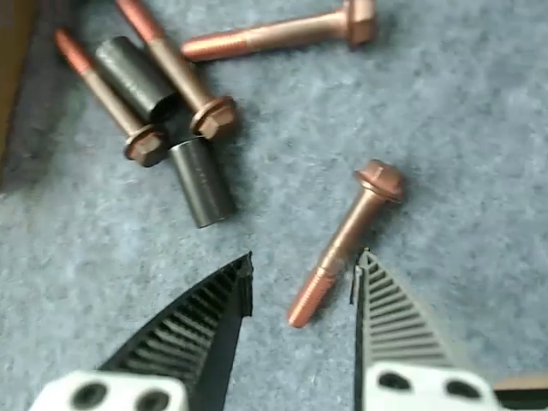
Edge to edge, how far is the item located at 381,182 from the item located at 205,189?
0.037 m
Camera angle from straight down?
16 degrees
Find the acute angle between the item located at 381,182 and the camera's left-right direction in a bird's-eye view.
67 degrees
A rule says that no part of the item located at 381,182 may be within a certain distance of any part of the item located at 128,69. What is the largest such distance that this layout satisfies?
0.076 m
